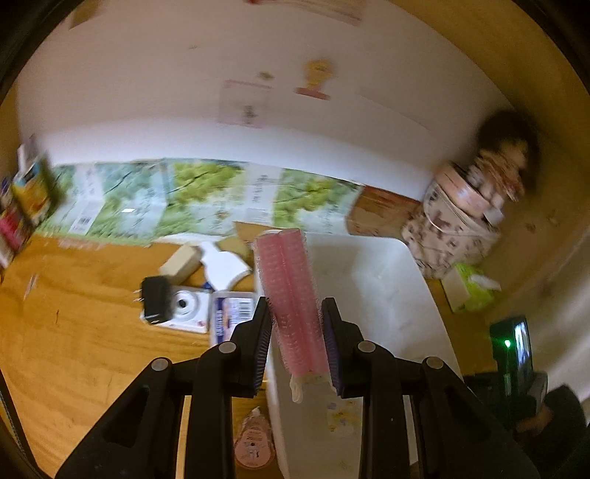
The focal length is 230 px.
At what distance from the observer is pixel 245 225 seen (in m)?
0.401

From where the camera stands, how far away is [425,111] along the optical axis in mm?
298

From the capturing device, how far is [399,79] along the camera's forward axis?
256mm

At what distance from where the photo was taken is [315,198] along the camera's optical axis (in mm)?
427

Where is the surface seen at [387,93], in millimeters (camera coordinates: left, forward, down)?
(-144, 277, -241)

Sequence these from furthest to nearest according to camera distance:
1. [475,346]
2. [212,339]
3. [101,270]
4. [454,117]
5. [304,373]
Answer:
[475,346] > [454,117] > [101,270] > [212,339] > [304,373]

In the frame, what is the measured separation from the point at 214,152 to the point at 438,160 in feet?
1.404

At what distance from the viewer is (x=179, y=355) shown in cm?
23.0

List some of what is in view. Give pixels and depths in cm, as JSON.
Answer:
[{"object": "pink roller", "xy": [290, 291], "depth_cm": 11.2}, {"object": "white bin", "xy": [372, 280], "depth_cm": 38.9}]

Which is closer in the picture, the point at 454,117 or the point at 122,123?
the point at 122,123

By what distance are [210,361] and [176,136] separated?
35.0 centimetres

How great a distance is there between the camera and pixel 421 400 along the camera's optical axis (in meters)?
0.054

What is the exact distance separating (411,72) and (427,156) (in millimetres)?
176

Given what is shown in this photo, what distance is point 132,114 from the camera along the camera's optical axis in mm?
243

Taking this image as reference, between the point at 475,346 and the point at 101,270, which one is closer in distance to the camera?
the point at 101,270

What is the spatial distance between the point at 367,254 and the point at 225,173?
271 mm

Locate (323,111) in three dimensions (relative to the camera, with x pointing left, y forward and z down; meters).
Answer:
(-0.043, 0.300, -0.205)

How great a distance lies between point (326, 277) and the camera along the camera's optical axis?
0.366 metres
